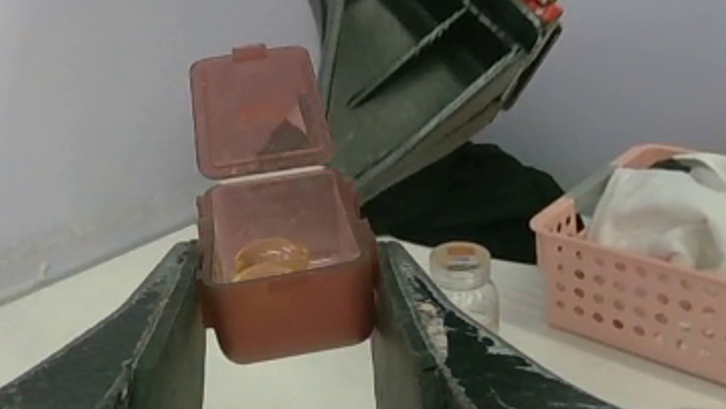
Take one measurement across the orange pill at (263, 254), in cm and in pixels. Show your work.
Physical size ≈ 1.2 cm
Edge pixels: (234, 257), (307, 252)
Size in pixels = √((307 − 234)² + (257 − 252)²) = 73 px
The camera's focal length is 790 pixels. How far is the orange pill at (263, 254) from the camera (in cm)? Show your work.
Distance from the camera = focal length × physical size ÷ size in pixels = 790 × 1.2 ÷ 73 = 13.0 cm
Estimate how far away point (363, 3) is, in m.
0.26
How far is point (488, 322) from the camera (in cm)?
51.7
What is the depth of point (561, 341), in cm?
57.8
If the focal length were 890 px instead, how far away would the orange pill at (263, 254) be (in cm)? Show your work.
Distance from the camera = focal length × physical size ÷ size in pixels = 890 × 1.2 ÷ 73 = 14.6 cm
